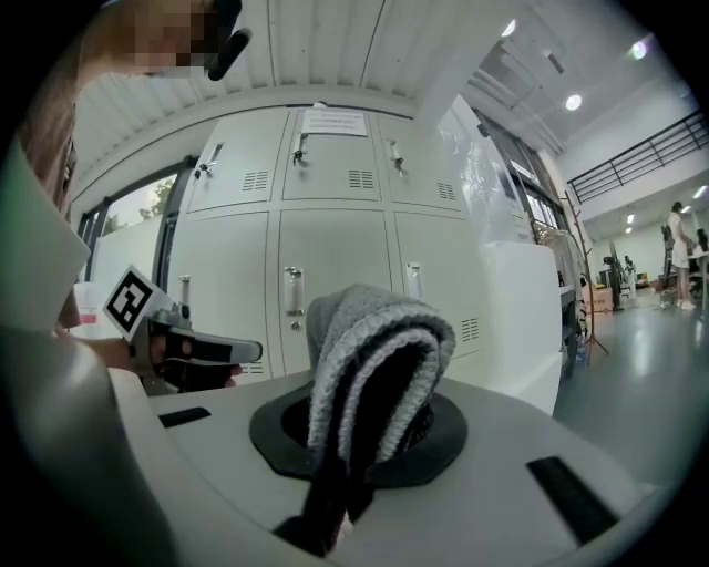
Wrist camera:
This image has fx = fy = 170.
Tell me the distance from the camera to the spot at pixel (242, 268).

33.8 centimetres.

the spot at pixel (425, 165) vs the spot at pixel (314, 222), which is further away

The spot at pixel (425, 165).

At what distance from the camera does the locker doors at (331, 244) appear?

38.5 centimetres.

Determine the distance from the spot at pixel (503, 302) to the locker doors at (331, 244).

56.3 centimetres.

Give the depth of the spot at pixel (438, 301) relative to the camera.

41.6 centimetres.

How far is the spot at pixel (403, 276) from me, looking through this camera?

40.7 centimetres.

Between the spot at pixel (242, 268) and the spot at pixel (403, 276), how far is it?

38.6 centimetres.

